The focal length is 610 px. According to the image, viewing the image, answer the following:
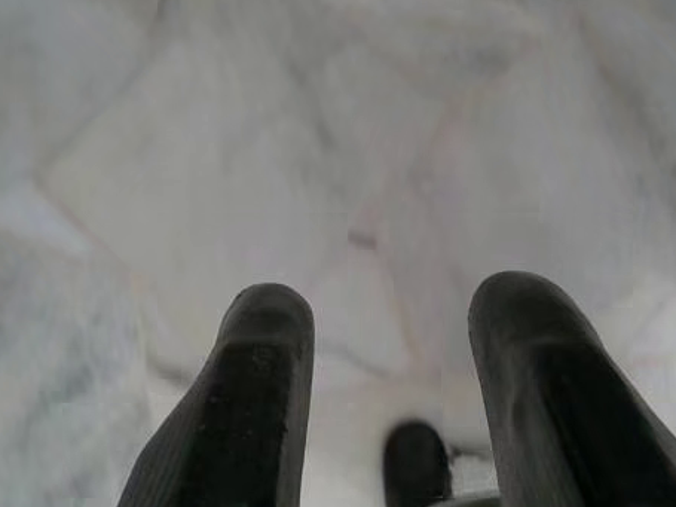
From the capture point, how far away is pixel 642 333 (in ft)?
2.105

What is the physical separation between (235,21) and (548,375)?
72.9 centimetres

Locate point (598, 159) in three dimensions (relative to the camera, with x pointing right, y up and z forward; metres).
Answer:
(0.291, 0.104, 0.674)

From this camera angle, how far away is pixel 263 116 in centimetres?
69.9

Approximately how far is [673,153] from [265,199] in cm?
46.1

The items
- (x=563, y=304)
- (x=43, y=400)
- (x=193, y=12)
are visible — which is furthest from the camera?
(x=193, y=12)

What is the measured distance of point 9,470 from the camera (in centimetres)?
64.9

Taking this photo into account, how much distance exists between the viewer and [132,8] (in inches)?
29.61

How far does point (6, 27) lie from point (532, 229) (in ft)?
2.293

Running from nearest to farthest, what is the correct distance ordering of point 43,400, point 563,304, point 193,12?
1. point 563,304
2. point 43,400
3. point 193,12

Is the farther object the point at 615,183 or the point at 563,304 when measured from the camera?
the point at 615,183

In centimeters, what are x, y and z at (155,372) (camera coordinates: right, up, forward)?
(-19.8, -13.0, 65.7)

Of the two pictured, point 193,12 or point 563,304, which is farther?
point 193,12

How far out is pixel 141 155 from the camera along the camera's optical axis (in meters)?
0.700

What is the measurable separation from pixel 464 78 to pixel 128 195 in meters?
0.402

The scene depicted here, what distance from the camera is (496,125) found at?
0.684 m

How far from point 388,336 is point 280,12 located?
39.7 cm

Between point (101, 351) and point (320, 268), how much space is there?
25.6 centimetres

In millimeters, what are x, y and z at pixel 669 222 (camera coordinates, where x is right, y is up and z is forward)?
(366, 34, 660)

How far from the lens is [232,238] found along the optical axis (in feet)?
2.222

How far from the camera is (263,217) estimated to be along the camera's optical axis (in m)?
0.679

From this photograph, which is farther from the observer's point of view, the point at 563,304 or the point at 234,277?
the point at 234,277

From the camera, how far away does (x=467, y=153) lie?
2.230ft
